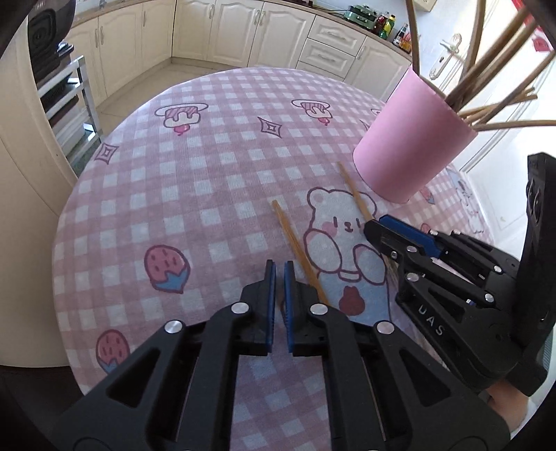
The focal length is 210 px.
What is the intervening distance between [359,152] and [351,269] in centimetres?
11.6

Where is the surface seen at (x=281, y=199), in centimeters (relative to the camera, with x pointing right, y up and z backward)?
(0.1, 1.0, -15.4)

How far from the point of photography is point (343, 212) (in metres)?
0.16

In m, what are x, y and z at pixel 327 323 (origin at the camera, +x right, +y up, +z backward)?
(0.017, -0.039, -0.068)

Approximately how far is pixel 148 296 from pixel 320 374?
0.11 metres

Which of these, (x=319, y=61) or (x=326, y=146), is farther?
(x=319, y=61)

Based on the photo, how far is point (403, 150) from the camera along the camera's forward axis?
0.15 metres

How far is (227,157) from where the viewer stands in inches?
6.31

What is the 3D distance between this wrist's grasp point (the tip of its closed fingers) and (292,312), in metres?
0.05

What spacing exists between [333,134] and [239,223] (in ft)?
0.48

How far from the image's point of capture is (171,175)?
13.9 cm

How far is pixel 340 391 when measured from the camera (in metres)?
0.04

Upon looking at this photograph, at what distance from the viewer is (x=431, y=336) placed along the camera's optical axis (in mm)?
64

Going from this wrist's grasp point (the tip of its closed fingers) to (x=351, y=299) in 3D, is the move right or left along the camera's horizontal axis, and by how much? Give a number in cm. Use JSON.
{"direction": "right", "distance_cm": 4.8}

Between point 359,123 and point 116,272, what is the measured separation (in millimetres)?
294

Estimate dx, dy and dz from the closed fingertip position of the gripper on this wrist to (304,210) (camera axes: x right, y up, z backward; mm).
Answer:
(18, 37, -24)

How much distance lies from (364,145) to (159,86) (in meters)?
1.75

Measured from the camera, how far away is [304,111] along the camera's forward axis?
0.23 meters

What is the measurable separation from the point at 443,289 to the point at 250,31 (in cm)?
190.1

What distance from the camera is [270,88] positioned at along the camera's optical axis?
235 mm

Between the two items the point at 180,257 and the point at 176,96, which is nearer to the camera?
the point at 180,257

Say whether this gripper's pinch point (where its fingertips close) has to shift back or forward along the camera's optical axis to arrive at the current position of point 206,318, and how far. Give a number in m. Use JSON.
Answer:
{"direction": "back", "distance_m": 0.029}

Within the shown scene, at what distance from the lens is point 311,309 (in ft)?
0.25

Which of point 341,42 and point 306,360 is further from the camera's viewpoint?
point 341,42

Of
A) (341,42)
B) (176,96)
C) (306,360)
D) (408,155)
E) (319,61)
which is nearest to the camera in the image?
(306,360)

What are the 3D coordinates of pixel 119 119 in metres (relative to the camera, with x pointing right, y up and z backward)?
(-1.061, 0.626, -1.018)

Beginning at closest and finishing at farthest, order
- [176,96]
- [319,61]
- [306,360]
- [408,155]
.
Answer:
[306,360] < [408,155] < [176,96] < [319,61]
